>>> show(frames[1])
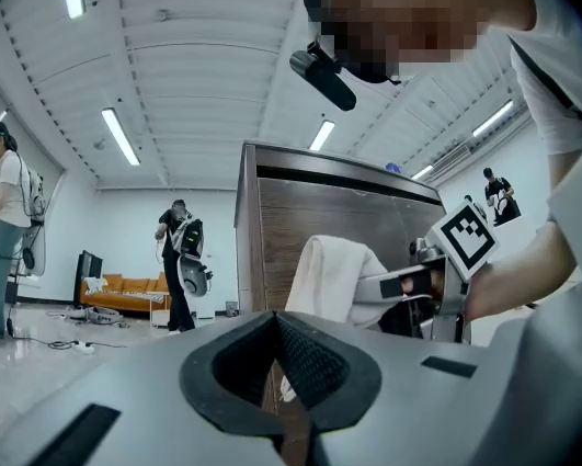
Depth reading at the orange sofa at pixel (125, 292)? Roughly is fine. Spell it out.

two hundred centimetres

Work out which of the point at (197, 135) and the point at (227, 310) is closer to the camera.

the point at (197, 135)

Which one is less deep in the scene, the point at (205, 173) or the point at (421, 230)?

the point at (421, 230)

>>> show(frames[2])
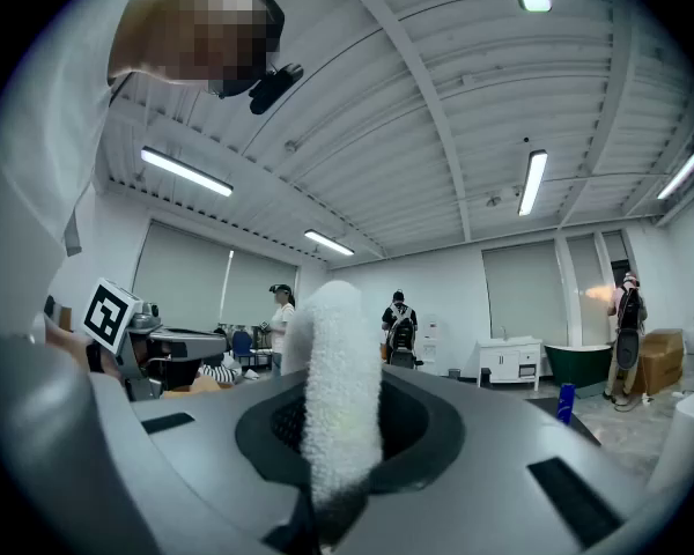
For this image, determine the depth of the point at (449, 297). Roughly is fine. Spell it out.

three hundred twenty-nine centimetres

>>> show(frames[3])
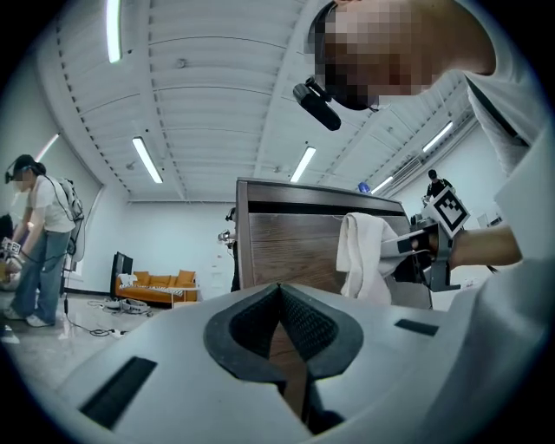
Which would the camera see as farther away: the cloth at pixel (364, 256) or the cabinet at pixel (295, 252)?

the cabinet

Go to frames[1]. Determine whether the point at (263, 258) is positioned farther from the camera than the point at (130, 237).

no

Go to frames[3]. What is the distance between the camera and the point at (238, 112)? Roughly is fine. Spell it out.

one hundred eighty-one centimetres

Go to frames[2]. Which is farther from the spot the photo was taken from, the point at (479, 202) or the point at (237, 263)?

the point at (237, 263)

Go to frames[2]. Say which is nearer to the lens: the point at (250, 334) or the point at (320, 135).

the point at (320, 135)

